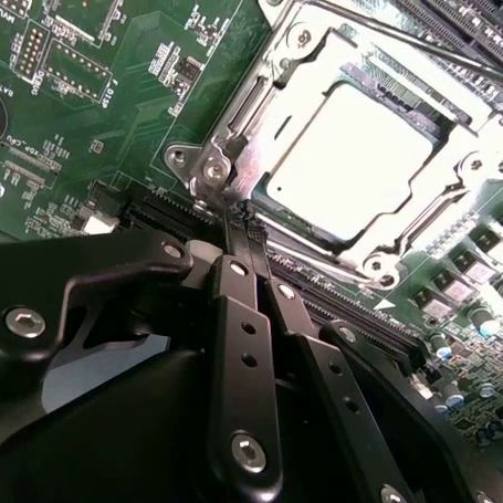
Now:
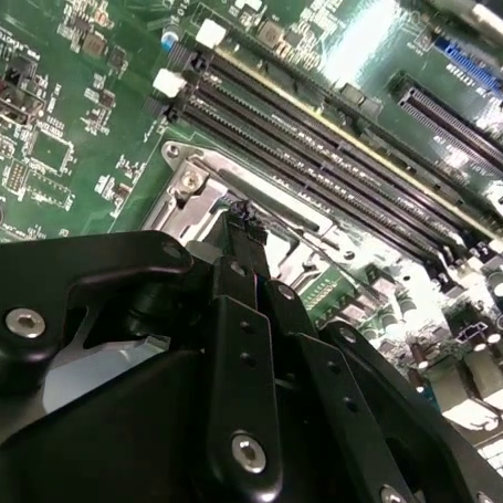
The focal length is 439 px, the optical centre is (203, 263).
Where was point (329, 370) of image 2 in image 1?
on the gripper
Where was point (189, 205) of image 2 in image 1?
[294, 80]
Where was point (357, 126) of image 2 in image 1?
out of view
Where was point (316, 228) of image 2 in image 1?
[469, 120]
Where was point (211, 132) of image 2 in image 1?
out of view
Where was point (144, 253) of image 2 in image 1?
on the gripper
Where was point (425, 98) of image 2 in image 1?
out of view
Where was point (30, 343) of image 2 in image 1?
on the gripper
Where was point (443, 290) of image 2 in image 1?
out of view
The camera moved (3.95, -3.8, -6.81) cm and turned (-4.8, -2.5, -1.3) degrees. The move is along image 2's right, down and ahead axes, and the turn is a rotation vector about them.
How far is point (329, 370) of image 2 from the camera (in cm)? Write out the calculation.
Same point in image 1: it moves with the camera, so can't triangulate
Depth ≈ 9.2 cm
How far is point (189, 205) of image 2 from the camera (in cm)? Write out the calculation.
Same point in image 1: (294, 80)
Lens distortion: small
With the camera's turn undone = (294, 80) rotated by (4.8, 2.5, 1.3) degrees = (323, 35)
Parallax in y = 35 - 205 = -170 px
Pixels from centre = 35 - 263 = -228 px
Depth = (focal length × move down - pixels from centre × move ahead) / parallax = (439 × (-3.8) - (-228) × (-6.81)) / (-170) = (-1668.2 - 1552.68) / (-170) = -3220.88 / (-170) = 18.9 cm
